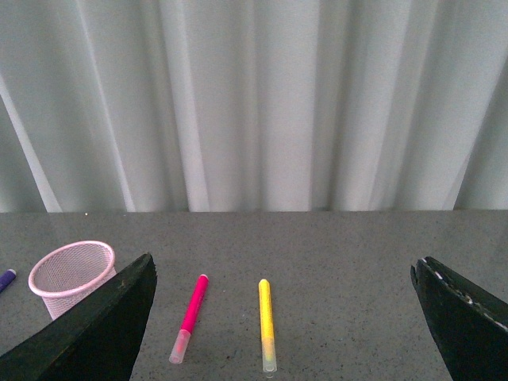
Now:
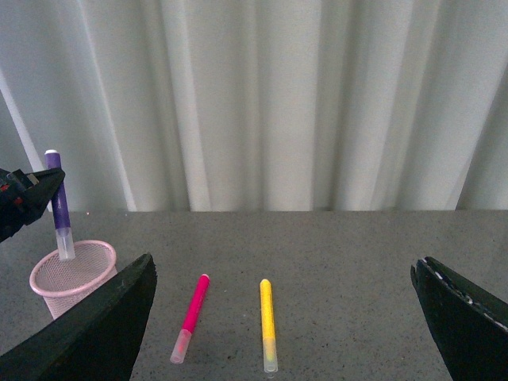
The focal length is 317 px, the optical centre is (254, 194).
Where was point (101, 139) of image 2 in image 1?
[100, 139]
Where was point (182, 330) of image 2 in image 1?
[181, 330]
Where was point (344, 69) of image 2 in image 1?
[342, 69]
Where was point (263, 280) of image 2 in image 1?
[262, 280]
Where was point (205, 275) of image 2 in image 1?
[204, 275]
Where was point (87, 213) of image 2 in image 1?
[86, 214]
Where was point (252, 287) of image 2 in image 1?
[250, 287]
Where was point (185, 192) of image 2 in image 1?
[184, 192]
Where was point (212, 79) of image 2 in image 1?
[210, 80]
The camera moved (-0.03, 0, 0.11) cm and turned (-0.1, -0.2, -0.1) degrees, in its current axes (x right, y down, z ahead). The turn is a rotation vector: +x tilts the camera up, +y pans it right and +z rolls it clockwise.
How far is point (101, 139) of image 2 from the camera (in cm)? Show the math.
Same point in image 1: (100, 139)
Lens distortion: small
Corrected for the turn = (100, 139) rotated by (0.1, 0.2, 0.1) degrees = (101, 138)
Parallax in y = 138 − 139 = -1 px, too small to triangulate
Estimated depth ≈ 62.0 cm
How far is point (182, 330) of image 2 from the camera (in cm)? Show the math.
Same point in image 1: (181, 330)
Lens distortion: small
Corrected for the turn = (181, 330) rotated by (0.1, 0.2, 0.1) degrees = (182, 329)
Parallax in y = 329 − 330 = -1 px, too small to triangulate
Estimated depth ≈ 38.8 cm
